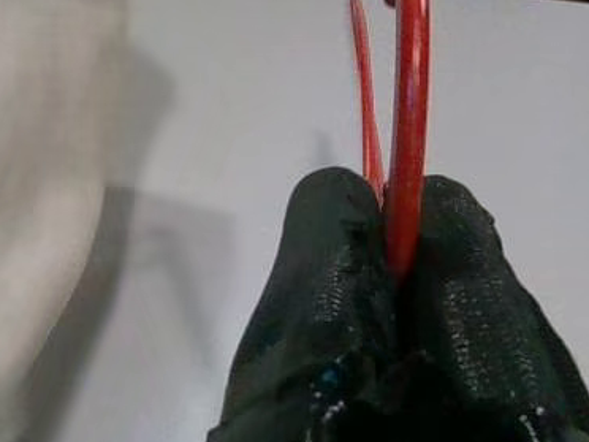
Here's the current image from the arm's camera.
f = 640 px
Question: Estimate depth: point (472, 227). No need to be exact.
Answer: 0.07 metres

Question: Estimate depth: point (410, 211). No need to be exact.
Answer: 0.07 metres

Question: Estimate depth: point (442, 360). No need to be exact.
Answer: 0.06 metres

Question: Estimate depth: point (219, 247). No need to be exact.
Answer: 0.32 metres

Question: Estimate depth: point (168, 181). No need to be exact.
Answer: 0.37 metres

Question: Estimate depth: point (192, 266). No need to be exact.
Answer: 0.31 metres

